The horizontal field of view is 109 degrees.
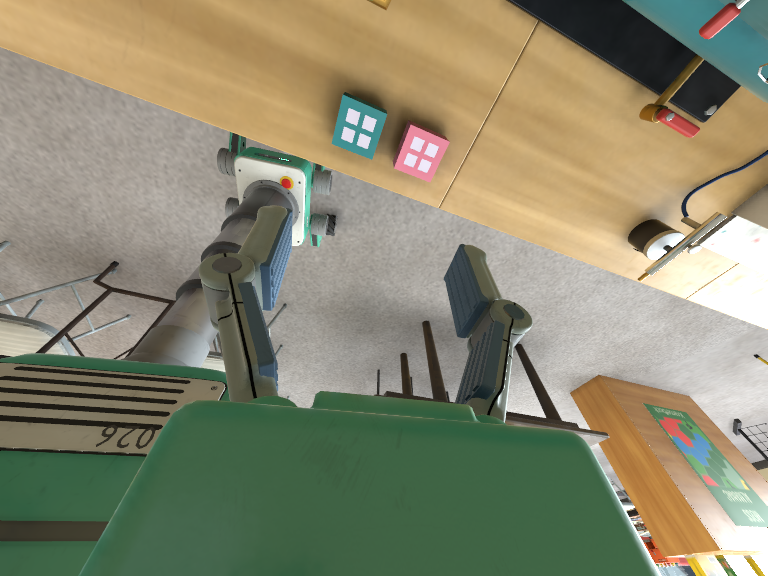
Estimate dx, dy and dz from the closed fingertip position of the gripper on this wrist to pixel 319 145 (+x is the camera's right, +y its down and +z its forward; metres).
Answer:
(-0.099, -0.214, 0.310)

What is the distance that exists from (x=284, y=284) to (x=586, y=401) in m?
2.935

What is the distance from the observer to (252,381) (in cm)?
6.3

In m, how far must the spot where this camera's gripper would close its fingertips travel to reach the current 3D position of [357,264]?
1.557

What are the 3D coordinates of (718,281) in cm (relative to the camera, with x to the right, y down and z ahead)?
(79.7, -1.5, 64.9)

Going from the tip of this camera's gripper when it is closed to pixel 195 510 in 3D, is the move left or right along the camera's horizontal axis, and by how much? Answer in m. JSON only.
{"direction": "left", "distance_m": 0.017}

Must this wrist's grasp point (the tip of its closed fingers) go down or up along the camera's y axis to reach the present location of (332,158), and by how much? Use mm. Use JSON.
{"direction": "up", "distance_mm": 199}

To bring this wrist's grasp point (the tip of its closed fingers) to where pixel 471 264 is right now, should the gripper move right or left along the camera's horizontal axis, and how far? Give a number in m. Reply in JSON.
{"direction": "right", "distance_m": 0.042}

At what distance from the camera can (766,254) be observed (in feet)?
1.934

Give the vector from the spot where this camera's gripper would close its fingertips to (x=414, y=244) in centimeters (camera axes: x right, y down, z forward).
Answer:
(18.2, -23.9, 146.0)

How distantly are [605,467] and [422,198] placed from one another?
6.130 m

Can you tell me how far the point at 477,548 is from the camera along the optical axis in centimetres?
3.4

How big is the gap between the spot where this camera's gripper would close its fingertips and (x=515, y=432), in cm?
9.2

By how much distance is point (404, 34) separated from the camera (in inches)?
13.92

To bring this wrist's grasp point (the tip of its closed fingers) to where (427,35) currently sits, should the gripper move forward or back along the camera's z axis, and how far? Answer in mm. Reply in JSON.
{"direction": "forward", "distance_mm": 229}

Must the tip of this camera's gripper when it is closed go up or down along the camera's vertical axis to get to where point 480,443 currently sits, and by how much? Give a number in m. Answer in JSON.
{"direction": "down", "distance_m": 0.040}

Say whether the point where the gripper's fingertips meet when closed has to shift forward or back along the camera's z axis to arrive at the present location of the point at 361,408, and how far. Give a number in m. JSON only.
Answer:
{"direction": "back", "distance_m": 0.077}

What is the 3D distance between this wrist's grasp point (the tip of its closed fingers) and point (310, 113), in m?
0.389

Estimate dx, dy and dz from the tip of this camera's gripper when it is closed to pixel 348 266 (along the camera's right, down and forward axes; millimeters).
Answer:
(-215, -118, 1552)

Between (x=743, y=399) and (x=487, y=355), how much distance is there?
499.8 cm
